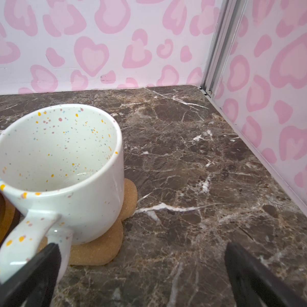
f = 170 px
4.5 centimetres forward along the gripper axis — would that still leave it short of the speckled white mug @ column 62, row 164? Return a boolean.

true

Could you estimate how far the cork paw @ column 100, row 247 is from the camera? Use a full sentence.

From the lens, the cork paw @ column 100, row 247 is about 17 centimetres away.

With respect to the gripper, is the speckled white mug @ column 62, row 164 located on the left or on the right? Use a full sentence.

With respect to the fingers, the speckled white mug @ column 62, row 164 is located on the left.

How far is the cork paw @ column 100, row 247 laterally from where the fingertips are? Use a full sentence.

The horizontal offset in the image from the tool tip to the cork paw @ column 100, row 247 is 4 centimetres left.

